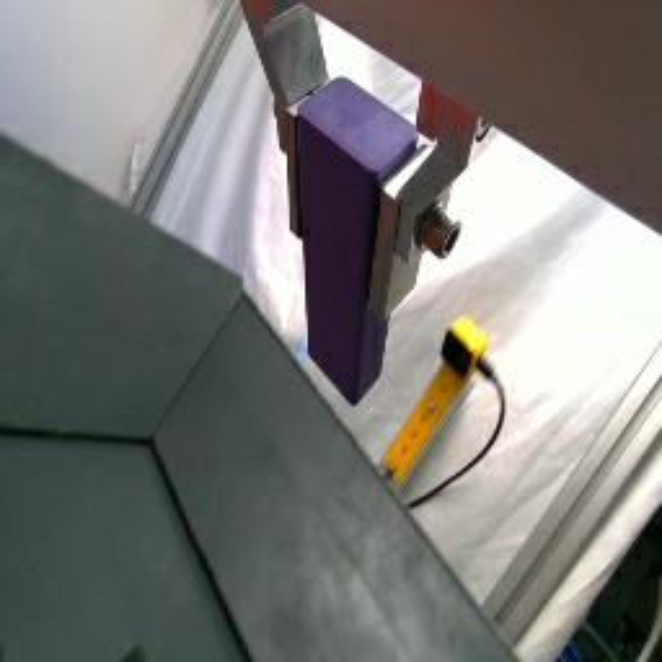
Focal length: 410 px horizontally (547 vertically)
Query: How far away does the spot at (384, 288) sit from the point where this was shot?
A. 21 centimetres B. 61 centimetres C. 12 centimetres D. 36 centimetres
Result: C.
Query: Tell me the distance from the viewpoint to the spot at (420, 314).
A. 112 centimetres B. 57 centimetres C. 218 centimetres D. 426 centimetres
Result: B.
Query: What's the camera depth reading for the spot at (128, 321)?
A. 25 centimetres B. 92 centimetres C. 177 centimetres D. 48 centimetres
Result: D.
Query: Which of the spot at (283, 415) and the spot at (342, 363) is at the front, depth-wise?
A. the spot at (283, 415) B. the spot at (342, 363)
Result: B.
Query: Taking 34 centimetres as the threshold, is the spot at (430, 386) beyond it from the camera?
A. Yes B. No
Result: A.
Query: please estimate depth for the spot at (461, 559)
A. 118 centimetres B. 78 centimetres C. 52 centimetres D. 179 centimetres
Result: C.
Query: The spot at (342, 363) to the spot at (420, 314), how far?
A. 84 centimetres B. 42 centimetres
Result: B.
